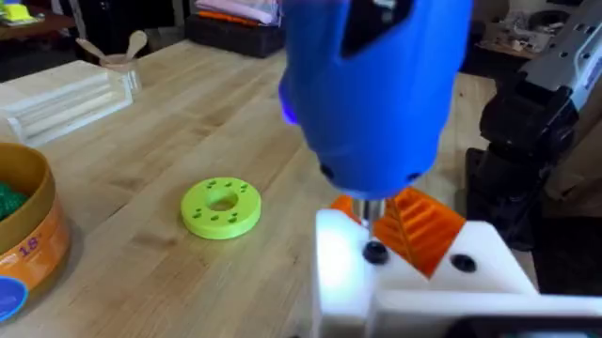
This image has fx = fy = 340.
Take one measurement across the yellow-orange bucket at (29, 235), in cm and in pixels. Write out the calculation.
Actual size ≈ 12.8 cm
Opposite edges: (35, 150), (35, 299)
Size in the image = 299 − 150 = 149 px
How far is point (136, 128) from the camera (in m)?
0.541
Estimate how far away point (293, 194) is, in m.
0.441
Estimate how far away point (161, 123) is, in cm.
56.0
